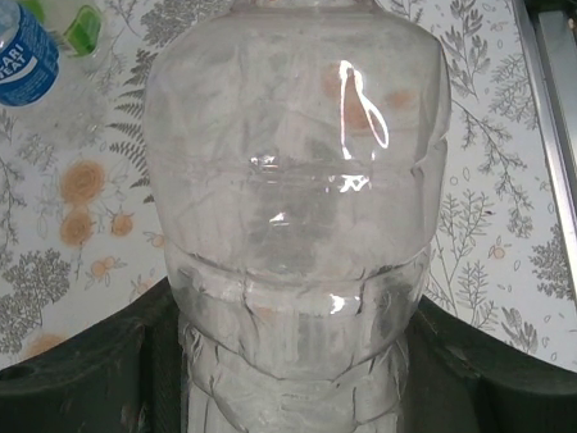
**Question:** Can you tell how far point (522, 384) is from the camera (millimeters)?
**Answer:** approx. 65 mm

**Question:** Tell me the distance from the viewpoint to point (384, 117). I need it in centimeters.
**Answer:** approx. 7.9 cm

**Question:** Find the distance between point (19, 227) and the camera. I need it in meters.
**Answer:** approx. 0.416 m

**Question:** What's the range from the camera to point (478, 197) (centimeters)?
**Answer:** approx. 37.2 cm

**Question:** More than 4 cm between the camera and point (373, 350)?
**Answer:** yes

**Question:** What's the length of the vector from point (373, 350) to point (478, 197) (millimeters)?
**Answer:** approx. 314 mm

